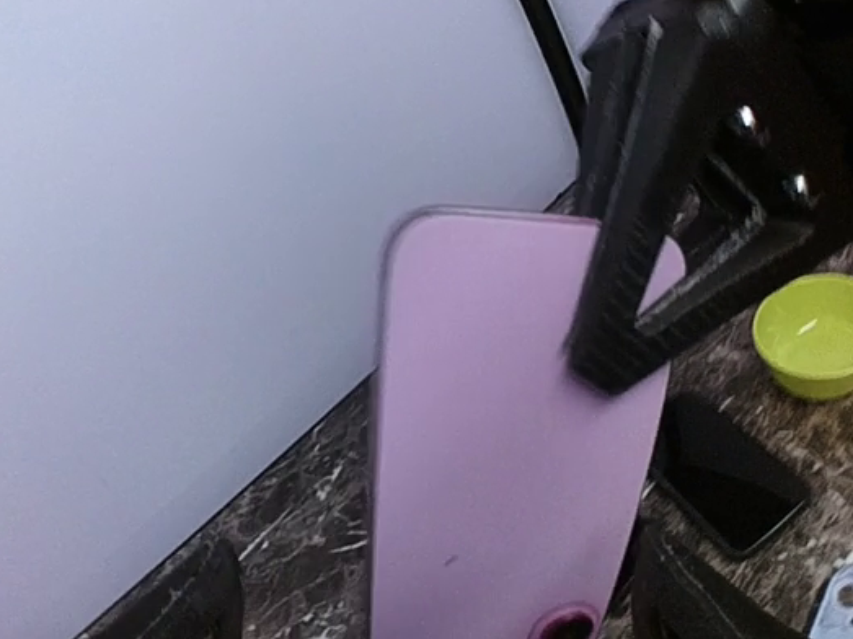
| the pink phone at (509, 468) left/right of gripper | Right |
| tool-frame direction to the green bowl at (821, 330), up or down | Down |
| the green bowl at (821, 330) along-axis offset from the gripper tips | 26.9 cm |
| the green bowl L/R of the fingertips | Right |
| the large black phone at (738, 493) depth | 32.1 cm |
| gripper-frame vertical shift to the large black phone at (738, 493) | Down 17.8 cm |
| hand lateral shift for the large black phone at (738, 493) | Right 20.9 cm |
